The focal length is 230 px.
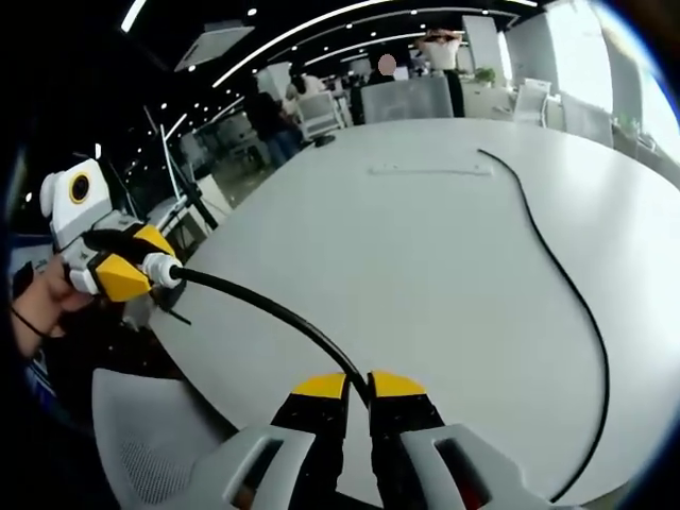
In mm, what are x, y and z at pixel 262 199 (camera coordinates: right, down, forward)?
(-272, -203, 644)

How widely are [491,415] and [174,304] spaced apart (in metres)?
0.619

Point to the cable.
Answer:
[270, 306]

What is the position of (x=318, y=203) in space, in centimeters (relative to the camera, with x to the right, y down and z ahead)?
(-7.4, -14.1, 50.4)

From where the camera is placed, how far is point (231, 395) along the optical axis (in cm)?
23.2

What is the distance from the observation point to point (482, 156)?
467 millimetres

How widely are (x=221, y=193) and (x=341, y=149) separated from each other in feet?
5.114

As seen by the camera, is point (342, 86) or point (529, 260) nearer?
point (529, 260)

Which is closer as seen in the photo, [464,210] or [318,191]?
[464,210]

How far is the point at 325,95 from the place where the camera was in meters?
2.104

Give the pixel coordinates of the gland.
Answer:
[163, 272]

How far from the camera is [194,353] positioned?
29.9cm

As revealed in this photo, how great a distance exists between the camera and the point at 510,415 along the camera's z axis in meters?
0.134

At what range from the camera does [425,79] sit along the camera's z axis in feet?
2.492

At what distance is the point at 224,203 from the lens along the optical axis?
1.840 meters

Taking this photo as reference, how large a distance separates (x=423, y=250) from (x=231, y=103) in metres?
6.043

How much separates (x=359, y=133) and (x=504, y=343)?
3.228 ft

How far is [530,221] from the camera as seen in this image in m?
0.280
